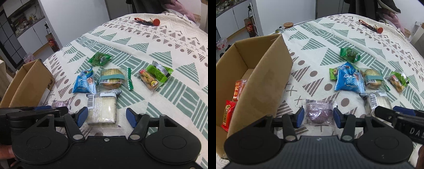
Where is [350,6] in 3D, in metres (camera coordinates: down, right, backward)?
(-0.721, 0.286, -0.610)

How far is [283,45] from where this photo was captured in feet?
0.504

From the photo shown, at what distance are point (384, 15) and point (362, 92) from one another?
2.686ft

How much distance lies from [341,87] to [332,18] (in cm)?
44.5

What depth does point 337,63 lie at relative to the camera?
0.246 metres

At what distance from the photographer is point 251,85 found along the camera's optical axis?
0.299 feet

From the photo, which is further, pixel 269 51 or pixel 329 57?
pixel 329 57

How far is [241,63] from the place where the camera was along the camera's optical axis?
0.645 feet

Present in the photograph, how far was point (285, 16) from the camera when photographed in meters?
1.021

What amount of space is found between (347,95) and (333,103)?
0.041m

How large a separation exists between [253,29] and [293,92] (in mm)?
1650

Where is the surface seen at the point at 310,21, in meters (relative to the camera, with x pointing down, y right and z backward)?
(-0.318, -0.043, -0.396)

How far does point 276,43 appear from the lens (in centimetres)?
13.1

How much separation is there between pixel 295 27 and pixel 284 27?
93.3 cm

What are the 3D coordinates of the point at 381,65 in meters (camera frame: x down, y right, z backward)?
(-0.062, 0.189, -0.243)

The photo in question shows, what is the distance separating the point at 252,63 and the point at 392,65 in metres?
0.428

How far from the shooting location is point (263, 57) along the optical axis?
10.8cm

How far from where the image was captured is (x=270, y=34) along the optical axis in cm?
107.4

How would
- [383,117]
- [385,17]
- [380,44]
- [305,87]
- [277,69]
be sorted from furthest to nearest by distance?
1. [385,17]
2. [380,44]
3. [305,87]
4. [277,69]
5. [383,117]

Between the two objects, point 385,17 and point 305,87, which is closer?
point 305,87

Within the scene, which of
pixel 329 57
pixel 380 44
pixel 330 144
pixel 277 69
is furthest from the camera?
pixel 380 44

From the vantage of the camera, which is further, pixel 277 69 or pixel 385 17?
pixel 385 17

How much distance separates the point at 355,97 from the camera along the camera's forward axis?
0.181m
